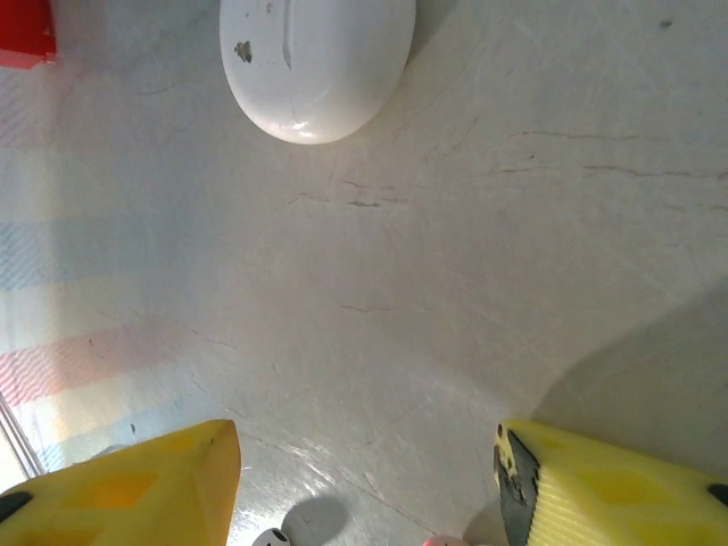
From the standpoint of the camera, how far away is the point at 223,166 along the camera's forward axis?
14.4 cm

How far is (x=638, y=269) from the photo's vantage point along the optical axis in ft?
0.238

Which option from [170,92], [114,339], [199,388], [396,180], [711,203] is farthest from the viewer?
[114,339]

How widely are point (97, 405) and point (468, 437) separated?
25.8 cm

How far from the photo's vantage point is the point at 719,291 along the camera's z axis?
0.066 metres

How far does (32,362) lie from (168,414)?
24.6 centimetres

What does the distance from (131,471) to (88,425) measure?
0.899 ft

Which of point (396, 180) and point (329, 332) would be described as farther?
point (329, 332)

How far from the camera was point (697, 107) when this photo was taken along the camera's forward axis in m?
0.064

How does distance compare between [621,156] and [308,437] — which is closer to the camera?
[621,156]

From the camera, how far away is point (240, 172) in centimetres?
13.8

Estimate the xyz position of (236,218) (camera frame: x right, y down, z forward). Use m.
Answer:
(-0.040, -0.018, 0.144)

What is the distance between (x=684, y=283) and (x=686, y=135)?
2.2 cm

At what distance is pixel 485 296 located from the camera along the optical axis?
9.1 centimetres

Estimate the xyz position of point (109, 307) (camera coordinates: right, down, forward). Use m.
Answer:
(-0.130, 0.017, 0.231)

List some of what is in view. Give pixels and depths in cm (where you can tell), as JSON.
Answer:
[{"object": "closed white case", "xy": [312, 69], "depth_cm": 8.6}, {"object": "white earbud", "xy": [269, 538]}]

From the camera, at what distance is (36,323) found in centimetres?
33.8

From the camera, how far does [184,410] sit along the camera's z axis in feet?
0.632
